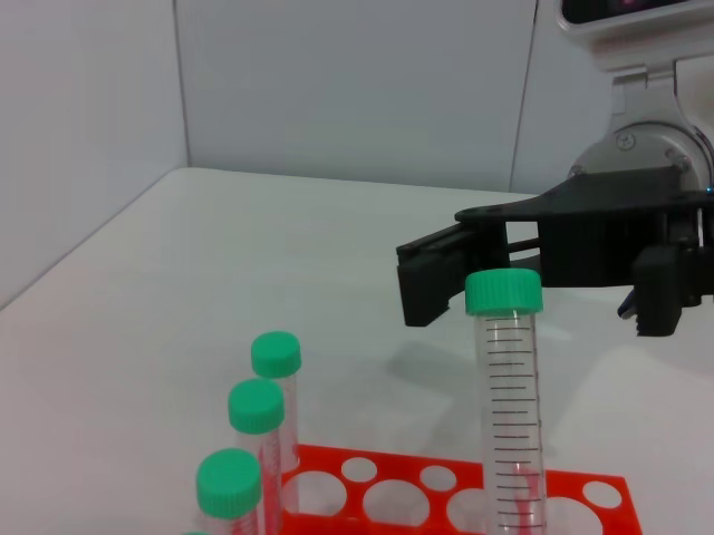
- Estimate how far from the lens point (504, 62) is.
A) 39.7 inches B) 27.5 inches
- B) 27.5 inches
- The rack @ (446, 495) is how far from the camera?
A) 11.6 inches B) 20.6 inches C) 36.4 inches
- A) 11.6 inches
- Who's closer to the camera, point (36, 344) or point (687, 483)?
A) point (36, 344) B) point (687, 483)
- B) point (687, 483)
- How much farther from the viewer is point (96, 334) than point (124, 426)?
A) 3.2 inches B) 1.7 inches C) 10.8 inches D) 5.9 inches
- A) 3.2 inches
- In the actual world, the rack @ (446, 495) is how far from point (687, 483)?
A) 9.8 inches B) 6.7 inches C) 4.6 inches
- B) 6.7 inches
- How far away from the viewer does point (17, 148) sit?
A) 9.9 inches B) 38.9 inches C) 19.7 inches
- C) 19.7 inches
